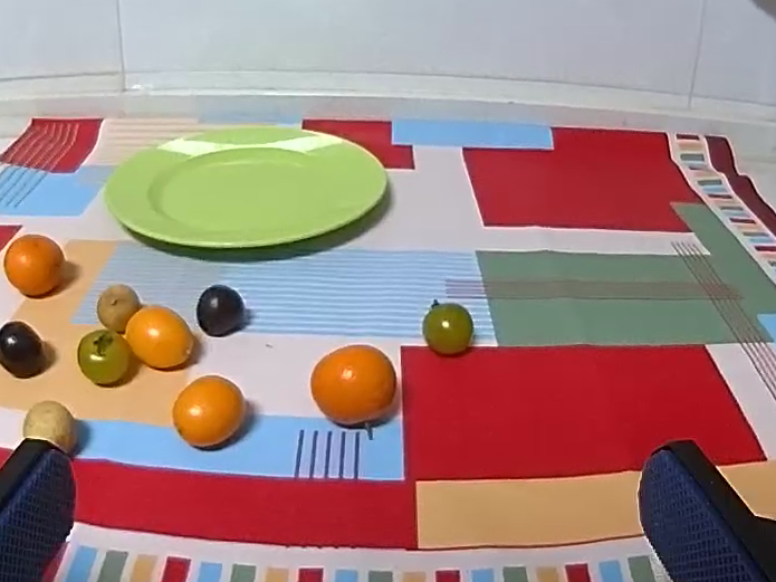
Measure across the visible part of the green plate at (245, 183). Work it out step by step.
Actual size ~ 21.5 cm
Edge pixels: (105, 196), (385, 178)
Apparent size = sqrt((385 - 105)**2 + (196 - 178)**2) = 281 px
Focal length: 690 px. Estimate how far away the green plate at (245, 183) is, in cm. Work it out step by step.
Distance from the camera = focal length * actual size / apparent size = 690 * 21.5 / 281 = 52.8 cm
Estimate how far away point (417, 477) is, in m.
0.29
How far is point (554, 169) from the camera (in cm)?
59.6
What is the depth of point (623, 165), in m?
0.60
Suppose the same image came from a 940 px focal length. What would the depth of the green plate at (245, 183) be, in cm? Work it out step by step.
Distance from the camera = focal length * actual size / apparent size = 940 * 21.5 / 281 = 71.9 cm
